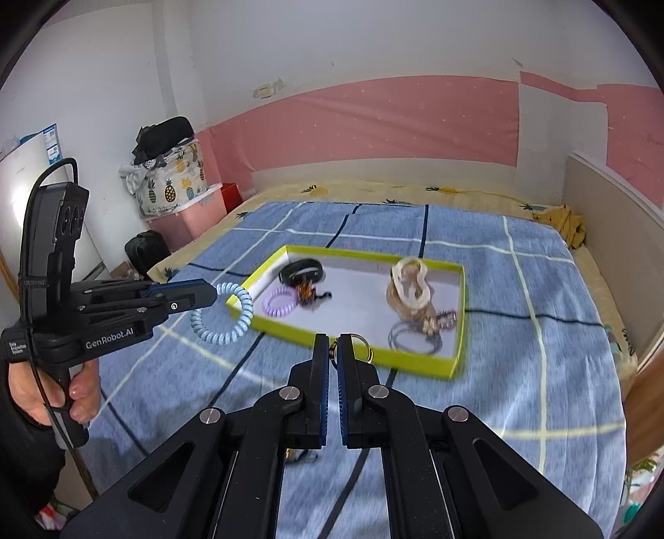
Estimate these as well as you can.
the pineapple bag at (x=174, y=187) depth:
1.19 m
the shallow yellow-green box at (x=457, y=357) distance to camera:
0.20 m
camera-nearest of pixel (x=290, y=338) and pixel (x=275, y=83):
pixel (x=290, y=338)
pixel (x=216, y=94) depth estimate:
1.39 m
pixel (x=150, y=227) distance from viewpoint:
1.40 m
